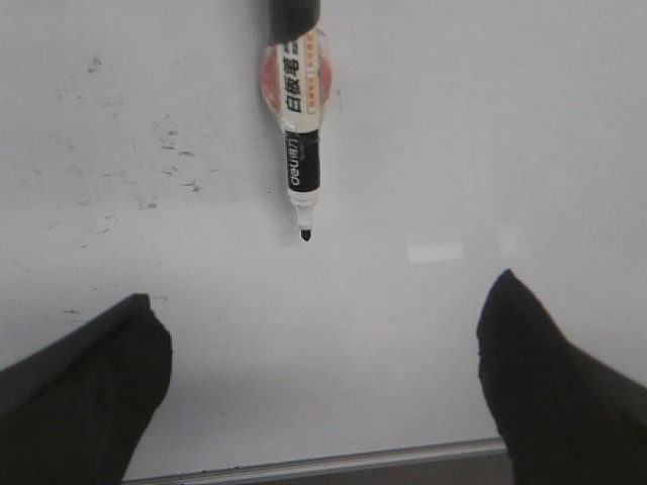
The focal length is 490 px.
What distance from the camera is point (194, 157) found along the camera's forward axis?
221mm

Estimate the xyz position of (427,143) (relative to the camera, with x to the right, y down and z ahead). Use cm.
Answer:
(4.7, -3.5, 22.8)

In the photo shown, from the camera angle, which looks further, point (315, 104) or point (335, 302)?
point (335, 302)

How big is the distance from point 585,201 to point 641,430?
21.3 centimetres

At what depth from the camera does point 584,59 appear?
21.5cm

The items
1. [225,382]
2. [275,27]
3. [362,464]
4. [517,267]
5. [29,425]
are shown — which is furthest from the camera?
[362,464]

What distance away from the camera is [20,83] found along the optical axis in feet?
0.656

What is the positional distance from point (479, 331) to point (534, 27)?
0.493 feet

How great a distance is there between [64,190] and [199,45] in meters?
0.091

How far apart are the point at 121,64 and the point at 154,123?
26 mm

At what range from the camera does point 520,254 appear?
266mm

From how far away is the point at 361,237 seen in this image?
0.251 m

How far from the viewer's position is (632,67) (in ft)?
0.718

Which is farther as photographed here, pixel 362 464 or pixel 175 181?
pixel 362 464

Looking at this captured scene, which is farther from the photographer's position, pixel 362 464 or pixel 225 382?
pixel 362 464

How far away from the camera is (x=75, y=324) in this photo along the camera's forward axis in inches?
10.20

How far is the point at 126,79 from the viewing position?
0.202m

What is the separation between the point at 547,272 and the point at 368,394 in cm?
13.2

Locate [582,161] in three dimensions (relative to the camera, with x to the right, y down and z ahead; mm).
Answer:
(125, -28, 241)

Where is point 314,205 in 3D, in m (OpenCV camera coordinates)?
(-0.004, -0.006, 0.215)

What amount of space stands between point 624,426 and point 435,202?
0.181 metres

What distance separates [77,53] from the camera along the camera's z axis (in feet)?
0.643

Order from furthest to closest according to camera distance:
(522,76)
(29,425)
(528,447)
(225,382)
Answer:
(225,382) → (522,76) → (528,447) → (29,425)
